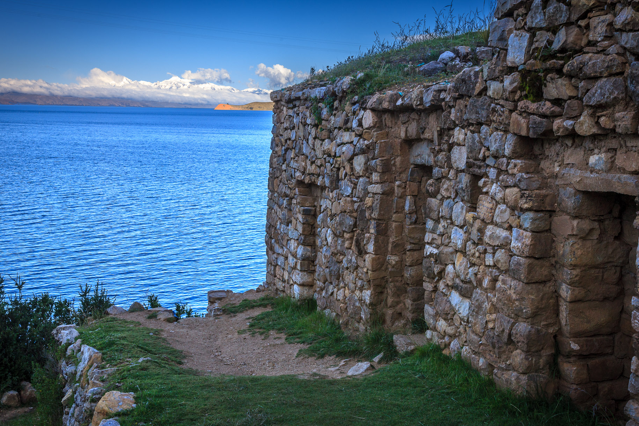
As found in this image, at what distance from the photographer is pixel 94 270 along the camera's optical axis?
17841 millimetres

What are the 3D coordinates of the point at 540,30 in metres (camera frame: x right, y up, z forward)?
(1.83, 1.51, 4.25)

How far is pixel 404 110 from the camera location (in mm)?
6831

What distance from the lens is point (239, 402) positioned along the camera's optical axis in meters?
4.96

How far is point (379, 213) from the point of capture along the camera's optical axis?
714 centimetres

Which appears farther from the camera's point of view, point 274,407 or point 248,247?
point 248,247

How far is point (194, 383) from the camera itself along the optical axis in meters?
5.69

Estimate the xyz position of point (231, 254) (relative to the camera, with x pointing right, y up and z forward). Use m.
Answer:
(-3.61, -1.68, 20.79)

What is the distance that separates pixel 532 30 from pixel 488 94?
0.70 meters

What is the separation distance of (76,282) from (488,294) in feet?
49.3

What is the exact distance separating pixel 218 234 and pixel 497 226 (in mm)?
20245

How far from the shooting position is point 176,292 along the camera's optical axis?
16149 mm

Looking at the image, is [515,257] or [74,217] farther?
[74,217]

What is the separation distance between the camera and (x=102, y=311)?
11737 millimetres

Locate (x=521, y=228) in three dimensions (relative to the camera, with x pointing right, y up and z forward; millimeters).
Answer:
(1759, -137, 4456)

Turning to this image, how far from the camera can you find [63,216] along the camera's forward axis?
1041 inches

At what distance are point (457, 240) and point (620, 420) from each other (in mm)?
2172

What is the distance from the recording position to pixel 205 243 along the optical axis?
22.4m

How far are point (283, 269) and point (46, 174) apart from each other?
38827 millimetres

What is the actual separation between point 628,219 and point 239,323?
24.5 feet

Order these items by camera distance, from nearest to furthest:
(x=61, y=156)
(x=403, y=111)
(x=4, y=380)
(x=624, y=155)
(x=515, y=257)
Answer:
(x=624, y=155)
(x=515, y=257)
(x=403, y=111)
(x=4, y=380)
(x=61, y=156)

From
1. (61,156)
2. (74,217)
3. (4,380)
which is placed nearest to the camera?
(4,380)

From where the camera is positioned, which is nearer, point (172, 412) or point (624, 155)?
point (624, 155)
